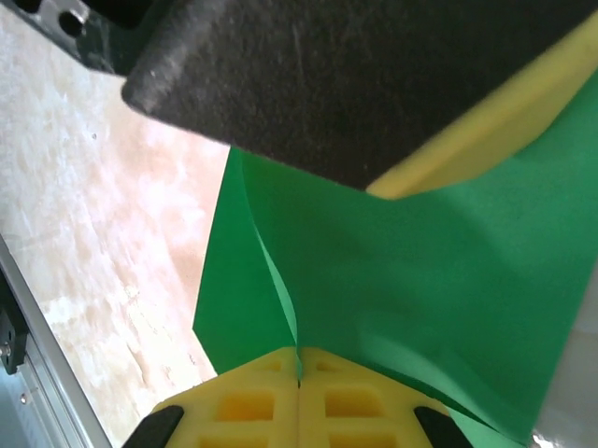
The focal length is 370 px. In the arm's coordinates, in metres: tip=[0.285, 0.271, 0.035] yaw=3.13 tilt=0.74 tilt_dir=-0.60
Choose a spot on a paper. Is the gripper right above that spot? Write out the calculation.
Paper: at (420, 280)
Going straight down, the gripper lands at: (344, 341)
Gap right in the image: about 0.021 m
Gap up in the image: about 0.020 m
Image right, in the arm's axes = (cos(yaw), sin(yaw)) = (cos(3.13), sin(3.13)) = (-1.000, 0.012)
Image up, in the arm's axes = (-sin(yaw), cos(yaw)) = (-0.012, -1.000)
Move = gap right * image right + gap up * image up = 0.021 * (-1.000, 0.012) + 0.020 * (-0.012, -1.000) = (-0.021, -0.020) m
Target = tip + move = (0.285, 0.271) + (-0.021, -0.020) = (0.264, 0.251) m
Distance to move = sqrt((-0.021)^2 + (-0.020)^2) = 0.029 m
Lined up (within 0.02 m)? 0.029 >= 0.02, so no
